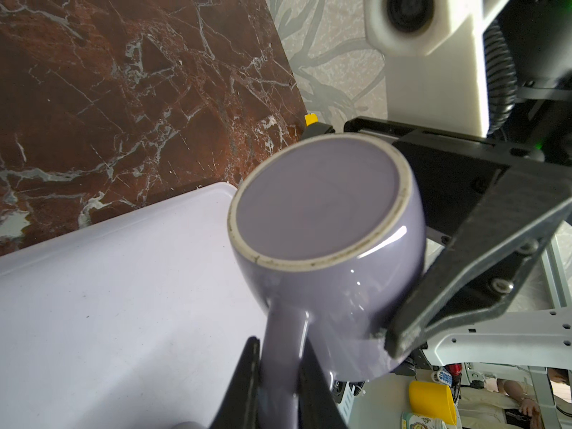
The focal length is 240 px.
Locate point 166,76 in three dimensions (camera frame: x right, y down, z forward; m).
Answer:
(-0.147, -0.158, 0.290)

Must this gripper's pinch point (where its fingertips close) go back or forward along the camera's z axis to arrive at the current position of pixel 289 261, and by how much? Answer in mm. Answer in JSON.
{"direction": "back", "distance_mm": 19}

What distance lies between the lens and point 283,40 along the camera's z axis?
637mm

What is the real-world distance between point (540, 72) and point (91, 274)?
319 mm

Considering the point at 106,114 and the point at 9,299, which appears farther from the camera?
the point at 106,114

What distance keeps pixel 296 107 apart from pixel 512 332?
1.704 ft

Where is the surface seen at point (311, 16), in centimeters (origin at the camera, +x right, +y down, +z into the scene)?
(6.2, -45.4, 59.1)

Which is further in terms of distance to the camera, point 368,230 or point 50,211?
point 50,211

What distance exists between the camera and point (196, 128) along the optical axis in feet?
1.011

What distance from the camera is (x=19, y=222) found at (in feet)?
0.538

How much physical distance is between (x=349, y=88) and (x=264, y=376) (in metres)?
0.659

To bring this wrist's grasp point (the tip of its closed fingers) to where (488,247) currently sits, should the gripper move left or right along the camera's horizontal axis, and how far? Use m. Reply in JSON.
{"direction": "right", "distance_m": 0.073}

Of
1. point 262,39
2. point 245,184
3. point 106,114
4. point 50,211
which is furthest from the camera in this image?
point 262,39

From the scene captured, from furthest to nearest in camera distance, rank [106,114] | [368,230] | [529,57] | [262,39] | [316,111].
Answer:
1. [316,111]
2. [262,39]
3. [106,114]
4. [529,57]
5. [368,230]

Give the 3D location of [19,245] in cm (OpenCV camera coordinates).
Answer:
(-18.5, 2.0, 16.1)

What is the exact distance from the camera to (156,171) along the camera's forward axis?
253mm

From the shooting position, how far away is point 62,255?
17.5 centimetres

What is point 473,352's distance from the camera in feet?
1.104

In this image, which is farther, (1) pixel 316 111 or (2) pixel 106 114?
(1) pixel 316 111

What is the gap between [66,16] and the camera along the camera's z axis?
8.53 inches

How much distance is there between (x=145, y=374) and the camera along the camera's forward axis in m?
0.202

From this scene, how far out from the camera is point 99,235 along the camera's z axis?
0.638 ft

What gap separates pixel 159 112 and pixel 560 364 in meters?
0.541

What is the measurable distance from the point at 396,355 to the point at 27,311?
223 millimetres

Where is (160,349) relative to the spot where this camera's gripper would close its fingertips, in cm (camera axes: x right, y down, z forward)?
(-11.0, 6.4, 12.1)

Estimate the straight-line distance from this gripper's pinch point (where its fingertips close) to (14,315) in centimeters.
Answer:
18.2

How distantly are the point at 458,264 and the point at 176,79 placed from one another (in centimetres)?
34.3
